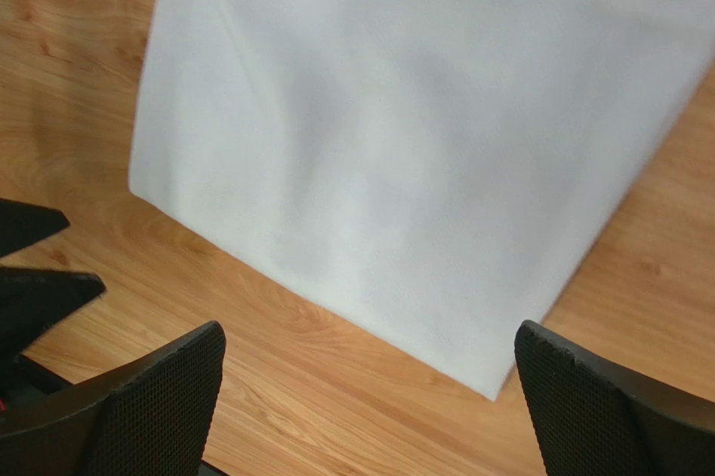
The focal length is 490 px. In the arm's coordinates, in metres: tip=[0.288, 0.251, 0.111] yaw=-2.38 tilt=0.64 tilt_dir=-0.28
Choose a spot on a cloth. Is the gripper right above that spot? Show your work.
Cloth: pixel (399, 144)
Going straight down, the gripper lands at: (447, 241)
Gap right in the image ≈ -0.024 m
Gap up in the image ≈ 0.046 m
Image right, in the arm's axes = (cos(yaw), sin(yaw)) = (cos(-2.38), sin(-2.38)) = (-0.724, -0.690)
Image up, in the arm's axes = (-sin(yaw), cos(yaw)) = (0.690, -0.724)
Move = gap right × image right + gap up × image up = -0.024 × (-0.724, -0.690) + 0.046 × (0.690, -0.724) = (0.049, -0.017) m
Target = tip + move = (0.288, 0.251) + (0.049, -0.017) = (0.337, 0.234) m
Distance to move = √(0.049² + (-0.017)²) = 0.052 m
Lined up (within 0.02 m)? 0.052 ≥ 0.02, so no
